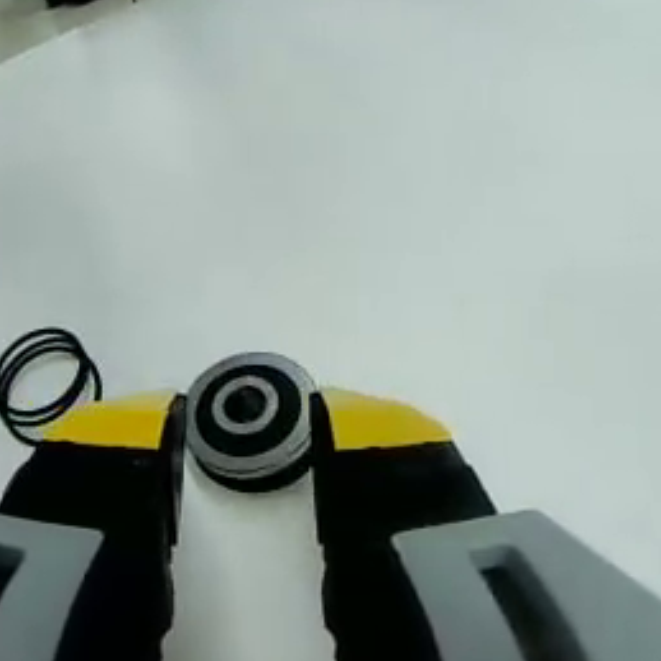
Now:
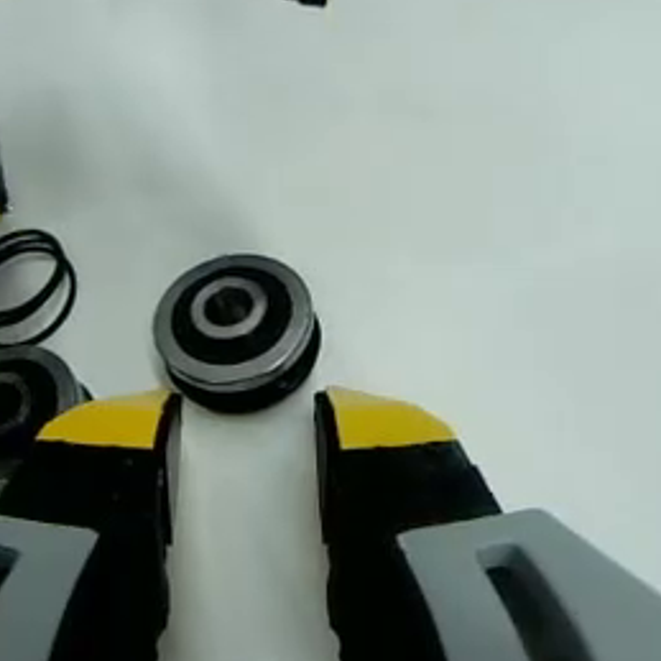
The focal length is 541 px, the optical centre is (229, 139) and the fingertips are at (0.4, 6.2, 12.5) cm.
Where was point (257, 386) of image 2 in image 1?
[270, 473]
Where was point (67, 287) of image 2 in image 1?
[92, 384]
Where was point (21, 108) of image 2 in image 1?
[12, 178]
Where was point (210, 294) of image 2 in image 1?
[229, 392]
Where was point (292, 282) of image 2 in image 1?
[298, 373]
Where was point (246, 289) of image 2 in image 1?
[260, 387]
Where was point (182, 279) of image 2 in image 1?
[204, 375]
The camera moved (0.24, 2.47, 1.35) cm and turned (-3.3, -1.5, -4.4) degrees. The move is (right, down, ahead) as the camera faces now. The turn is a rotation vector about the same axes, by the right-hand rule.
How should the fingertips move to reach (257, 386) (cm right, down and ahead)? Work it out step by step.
In image 1: (270, 473)
Lens distortion: too large to triangulate
Depth ≈ 11.9 cm
Right of the camera ≈ 0.7 cm
Down from the camera ≈ 5.9 cm
From the fingertips = (right, down, depth) - fingertips = (0.7, 5.9, 11.9) - (0.4, 6.2, 12.5) = (0.3, -0.3, -0.6) cm
Between the fingers? yes
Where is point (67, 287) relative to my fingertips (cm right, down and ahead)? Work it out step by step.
In image 1: (92, 384)
Lens distortion: too large to triangulate
Depth ≈ 17.6 cm
Right of the camera ≈ -5.6 cm
Down from the camera ≈ 5.1 cm
From the fingertips = (right, down, depth) - fingertips = (-5.6, 5.1, 17.6) - (0.4, 6.2, 12.5) = (-6.0, -1.1, 5.1) cm
Between the fingers? no
